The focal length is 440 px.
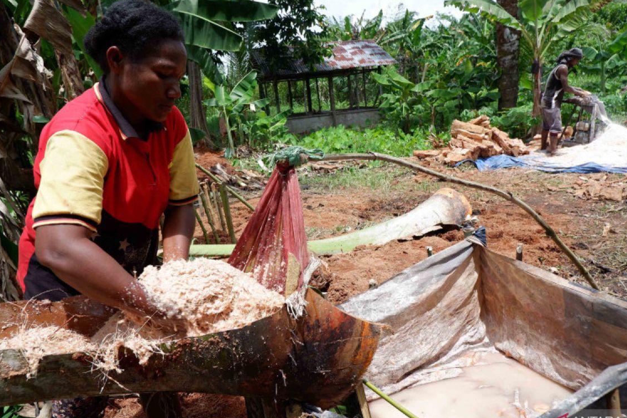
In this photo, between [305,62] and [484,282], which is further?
[305,62]

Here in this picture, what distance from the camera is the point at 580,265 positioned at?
2.24 meters

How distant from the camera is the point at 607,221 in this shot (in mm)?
4653

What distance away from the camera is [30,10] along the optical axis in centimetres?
254

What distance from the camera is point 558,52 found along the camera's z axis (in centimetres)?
1662

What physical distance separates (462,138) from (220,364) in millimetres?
8368

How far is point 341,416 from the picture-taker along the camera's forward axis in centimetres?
145

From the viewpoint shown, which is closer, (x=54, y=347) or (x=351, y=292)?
(x=54, y=347)

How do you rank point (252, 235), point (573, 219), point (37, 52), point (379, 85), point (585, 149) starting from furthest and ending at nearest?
point (379, 85) → point (585, 149) → point (573, 219) → point (37, 52) → point (252, 235)

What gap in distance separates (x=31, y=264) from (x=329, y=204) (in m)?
5.01

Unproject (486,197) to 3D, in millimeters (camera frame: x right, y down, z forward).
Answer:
(2321, -150, 5917)

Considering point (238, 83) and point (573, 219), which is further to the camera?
point (238, 83)

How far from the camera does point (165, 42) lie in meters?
1.34

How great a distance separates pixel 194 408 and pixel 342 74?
1435cm

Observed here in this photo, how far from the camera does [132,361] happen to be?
3.90ft

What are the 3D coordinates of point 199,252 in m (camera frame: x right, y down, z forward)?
(-0.94, 0.36, 3.61)

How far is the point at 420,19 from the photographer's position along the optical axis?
1297 centimetres

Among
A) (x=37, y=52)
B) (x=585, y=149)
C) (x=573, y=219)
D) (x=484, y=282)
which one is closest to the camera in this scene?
(x=37, y=52)

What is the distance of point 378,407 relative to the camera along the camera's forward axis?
2316mm

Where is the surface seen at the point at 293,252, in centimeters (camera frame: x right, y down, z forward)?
(-8, 16, 166)

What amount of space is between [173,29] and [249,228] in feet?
2.86

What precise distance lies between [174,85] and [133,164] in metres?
0.29

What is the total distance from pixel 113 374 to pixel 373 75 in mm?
11403
